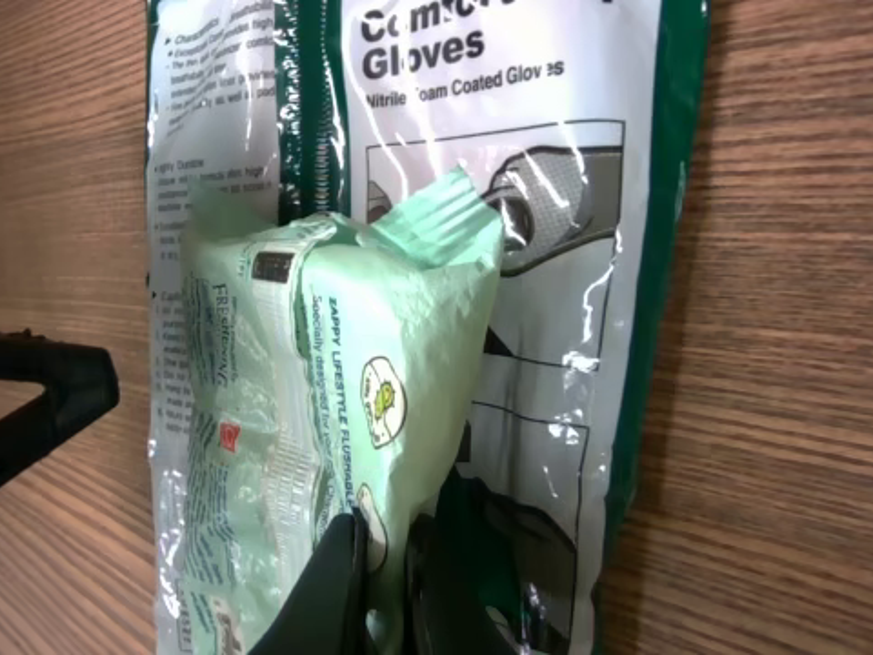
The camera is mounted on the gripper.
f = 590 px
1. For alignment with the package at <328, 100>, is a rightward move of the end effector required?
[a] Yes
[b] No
[b] No
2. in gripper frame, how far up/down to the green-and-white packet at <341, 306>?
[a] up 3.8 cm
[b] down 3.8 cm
[a] up 3.8 cm
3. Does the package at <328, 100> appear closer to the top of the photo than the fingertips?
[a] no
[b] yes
[b] yes
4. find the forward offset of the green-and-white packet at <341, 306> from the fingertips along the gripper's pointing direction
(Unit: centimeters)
0.7 cm
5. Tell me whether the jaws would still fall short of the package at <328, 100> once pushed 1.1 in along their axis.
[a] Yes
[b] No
[a] Yes
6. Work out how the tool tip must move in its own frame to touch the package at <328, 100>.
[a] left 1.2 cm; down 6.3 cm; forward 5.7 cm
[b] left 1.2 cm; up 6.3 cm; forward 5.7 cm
[b] left 1.2 cm; up 6.3 cm; forward 5.7 cm
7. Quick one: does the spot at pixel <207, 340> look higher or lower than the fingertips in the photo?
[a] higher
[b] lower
[a] higher
